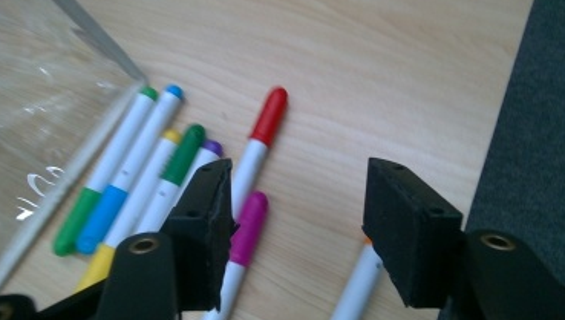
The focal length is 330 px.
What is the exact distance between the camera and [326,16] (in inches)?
11.26

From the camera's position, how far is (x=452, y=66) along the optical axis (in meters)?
0.26

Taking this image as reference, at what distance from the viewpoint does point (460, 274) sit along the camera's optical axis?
6.9 cm

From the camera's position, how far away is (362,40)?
0.27 meters

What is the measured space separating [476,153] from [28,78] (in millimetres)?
370

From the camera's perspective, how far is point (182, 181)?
22.9 centimetres

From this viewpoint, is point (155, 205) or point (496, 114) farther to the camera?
point (496, 114)

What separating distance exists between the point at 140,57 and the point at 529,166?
99.3 centimetres

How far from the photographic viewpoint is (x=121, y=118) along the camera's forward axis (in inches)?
10.28

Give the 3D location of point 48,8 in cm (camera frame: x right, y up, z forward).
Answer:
(-23.2, 15.0, 31.8)

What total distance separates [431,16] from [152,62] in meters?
0.24

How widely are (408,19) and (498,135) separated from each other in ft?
2.69

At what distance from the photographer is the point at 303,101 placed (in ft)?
0.84

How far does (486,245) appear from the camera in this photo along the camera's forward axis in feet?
0.22

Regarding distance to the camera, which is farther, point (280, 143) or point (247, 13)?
point (247, 13)

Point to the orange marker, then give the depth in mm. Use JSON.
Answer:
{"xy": [348, 299], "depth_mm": 196}

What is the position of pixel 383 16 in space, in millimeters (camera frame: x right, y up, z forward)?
(84, 121, 281)

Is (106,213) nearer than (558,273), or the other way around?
(106,213)
